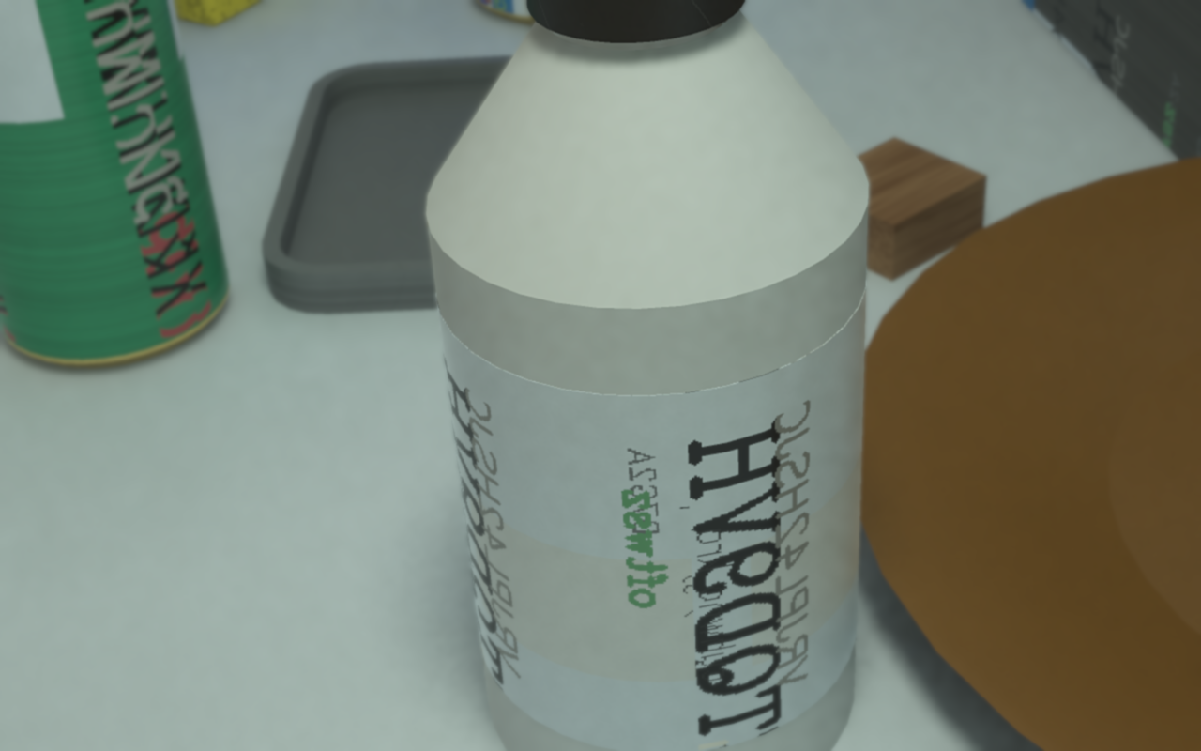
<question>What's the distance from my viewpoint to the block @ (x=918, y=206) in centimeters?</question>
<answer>41.9 centimetres.</answer>
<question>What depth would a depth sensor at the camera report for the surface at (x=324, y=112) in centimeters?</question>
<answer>49.7 centimetres.</answer>
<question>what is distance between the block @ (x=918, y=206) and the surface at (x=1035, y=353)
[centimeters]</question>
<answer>5.8 centimetres.</answer>
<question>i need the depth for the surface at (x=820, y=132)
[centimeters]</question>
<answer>25.3 centimetres.</answer>
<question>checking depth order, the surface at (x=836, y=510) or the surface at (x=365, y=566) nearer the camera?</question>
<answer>The surface at (x=836, y=510).</answer>
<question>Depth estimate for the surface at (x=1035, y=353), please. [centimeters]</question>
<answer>37.5 centimetres.</answer>
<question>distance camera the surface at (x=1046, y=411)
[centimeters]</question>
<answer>36.2 centimetres.</answer>
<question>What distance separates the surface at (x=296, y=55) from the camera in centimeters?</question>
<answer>54.4 centimetres.</answer>
